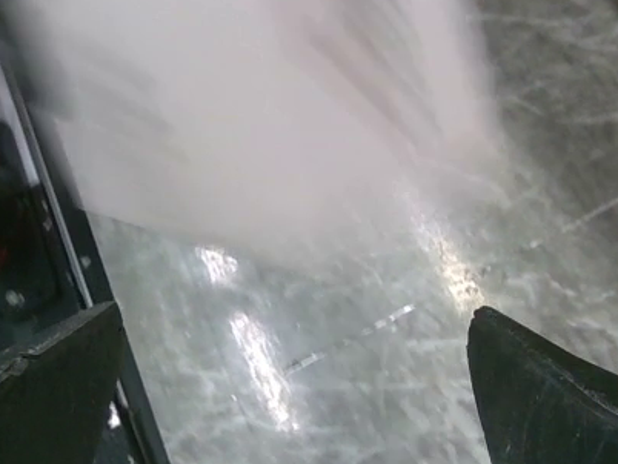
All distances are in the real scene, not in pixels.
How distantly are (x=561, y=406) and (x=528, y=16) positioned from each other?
46.3cm

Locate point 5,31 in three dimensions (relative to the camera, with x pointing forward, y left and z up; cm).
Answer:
(15.6, 7.8, 5.2)

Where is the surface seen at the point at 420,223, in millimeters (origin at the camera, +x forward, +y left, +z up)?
(454, -84, 6)

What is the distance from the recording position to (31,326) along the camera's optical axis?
50.5 centimetres

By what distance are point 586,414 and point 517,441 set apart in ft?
0.106

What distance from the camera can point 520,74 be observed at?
18.54 inches

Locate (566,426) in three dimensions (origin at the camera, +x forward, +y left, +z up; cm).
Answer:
(8.9, -3.9, -2.9)

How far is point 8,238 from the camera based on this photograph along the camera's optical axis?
1.728 feet

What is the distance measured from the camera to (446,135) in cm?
46.9

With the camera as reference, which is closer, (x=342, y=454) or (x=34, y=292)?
(x=342, y=454)

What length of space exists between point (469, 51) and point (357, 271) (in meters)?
0.201

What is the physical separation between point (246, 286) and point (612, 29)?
1.133ft

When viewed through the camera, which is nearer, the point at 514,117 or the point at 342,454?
the point at 342,454

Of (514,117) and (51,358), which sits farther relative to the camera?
(514,117)

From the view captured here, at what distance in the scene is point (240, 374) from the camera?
0.452 metres

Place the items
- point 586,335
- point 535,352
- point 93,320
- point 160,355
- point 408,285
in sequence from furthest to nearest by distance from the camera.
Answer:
1. point 160,355
2. point 408,285
3. point 586,335
4. point 93,320
5. point 535,352

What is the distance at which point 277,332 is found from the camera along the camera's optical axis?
1.494ft

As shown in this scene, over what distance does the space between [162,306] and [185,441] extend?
107 mm

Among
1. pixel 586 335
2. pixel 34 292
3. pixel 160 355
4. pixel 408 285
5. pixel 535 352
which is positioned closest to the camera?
pixel 535 352

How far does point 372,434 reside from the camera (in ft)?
1.365

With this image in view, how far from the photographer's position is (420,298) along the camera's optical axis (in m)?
0.437

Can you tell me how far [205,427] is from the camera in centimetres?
44.7

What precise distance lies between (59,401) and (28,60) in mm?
97
